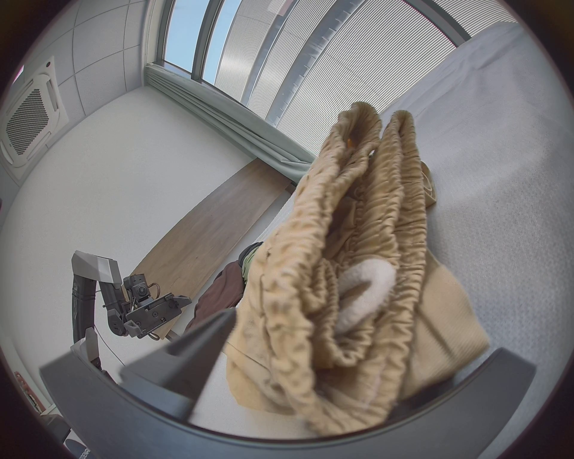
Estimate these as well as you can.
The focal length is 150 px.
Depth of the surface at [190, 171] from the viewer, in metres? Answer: 1.062 metres
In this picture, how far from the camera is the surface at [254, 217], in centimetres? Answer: 110.9 centimetres
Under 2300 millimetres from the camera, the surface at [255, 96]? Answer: Yes
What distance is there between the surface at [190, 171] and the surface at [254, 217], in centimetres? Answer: 64.1 centimetres
